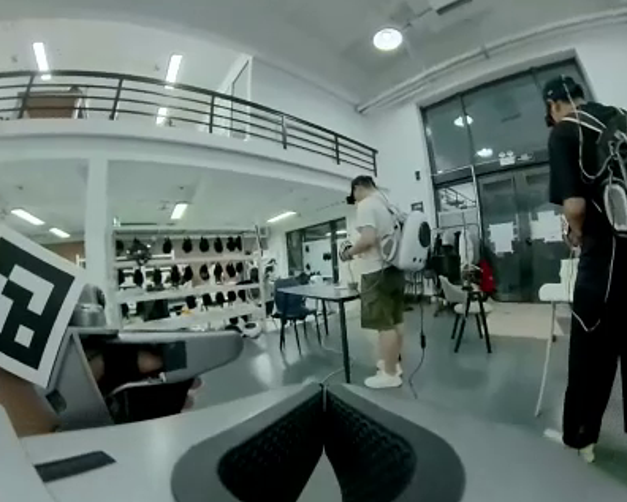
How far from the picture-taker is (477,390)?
1342 millimetres

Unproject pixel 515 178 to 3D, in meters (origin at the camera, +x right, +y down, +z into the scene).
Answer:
(3.634, -1.397, 3.442)

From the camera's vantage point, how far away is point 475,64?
3376mm

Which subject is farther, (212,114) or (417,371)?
(212,114)

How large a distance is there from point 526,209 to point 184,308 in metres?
5.94

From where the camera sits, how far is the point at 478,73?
11.065ft

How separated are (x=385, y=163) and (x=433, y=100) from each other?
1744 millimetres

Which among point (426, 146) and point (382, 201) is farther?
point (426, 146)

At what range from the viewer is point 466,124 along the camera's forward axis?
4017mm

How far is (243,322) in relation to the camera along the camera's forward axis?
11.725 feet

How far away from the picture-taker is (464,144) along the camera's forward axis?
13.368 feet

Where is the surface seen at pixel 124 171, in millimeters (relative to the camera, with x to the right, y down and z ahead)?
(-2372, -1021, 2530)

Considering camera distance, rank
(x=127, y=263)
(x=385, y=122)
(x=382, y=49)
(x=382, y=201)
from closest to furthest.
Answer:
(x=382, y=201) < (x=127, y=263) < (x=382, y=49) < (x=385, y=122)

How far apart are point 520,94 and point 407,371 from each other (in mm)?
5185

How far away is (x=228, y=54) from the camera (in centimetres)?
374.9

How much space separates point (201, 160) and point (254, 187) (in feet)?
3.88

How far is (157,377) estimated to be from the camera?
0.465 ft

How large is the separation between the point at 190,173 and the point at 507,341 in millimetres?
4444

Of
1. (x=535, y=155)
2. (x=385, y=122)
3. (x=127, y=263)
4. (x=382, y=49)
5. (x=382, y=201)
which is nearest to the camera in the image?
(x=382, y=201)

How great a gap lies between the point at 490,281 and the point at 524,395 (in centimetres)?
299.9

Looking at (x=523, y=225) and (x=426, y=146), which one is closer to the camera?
(x=523, y=225)

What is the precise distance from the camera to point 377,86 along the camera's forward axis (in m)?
4.79

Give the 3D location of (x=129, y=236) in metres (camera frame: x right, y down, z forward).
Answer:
(-2.393, -0.217, 2.702)
